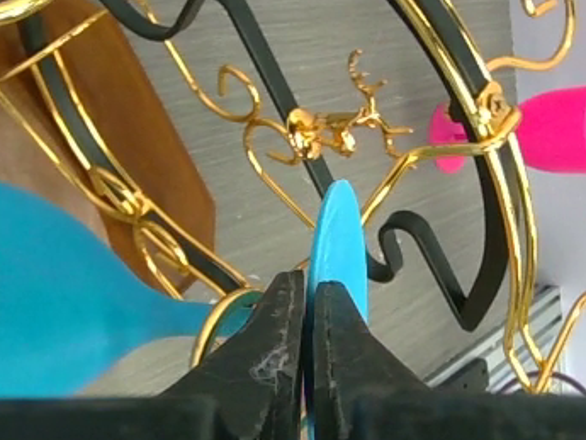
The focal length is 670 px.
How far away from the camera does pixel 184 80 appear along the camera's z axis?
0.471 metres

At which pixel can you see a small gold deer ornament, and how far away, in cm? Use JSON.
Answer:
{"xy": [330, 123], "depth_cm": 25.5}

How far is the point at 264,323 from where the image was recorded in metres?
0.109

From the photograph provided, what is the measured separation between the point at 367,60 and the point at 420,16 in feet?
1.389

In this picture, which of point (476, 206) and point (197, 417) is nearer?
point (197, 417)

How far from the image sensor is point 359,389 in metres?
0.083

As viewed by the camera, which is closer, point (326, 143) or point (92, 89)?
point (326, 143)

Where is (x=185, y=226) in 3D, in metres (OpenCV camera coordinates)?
(-0.074, 0.005, 0.463)

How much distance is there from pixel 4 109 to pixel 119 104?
0.073 m

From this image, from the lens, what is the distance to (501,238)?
0.235 m

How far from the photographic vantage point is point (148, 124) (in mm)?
435

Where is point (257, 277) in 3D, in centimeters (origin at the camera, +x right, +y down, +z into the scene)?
(-2.8, 4.6, 52.7)

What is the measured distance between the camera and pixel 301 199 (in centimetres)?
55.5

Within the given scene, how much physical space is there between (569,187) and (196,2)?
0.720 metres

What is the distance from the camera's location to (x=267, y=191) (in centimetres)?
53.0

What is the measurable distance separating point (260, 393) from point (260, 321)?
0.095 feet

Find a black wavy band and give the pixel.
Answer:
(444, 286)

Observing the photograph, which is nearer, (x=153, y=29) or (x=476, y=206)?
(x=153, y=29)

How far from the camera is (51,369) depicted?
0.557ft
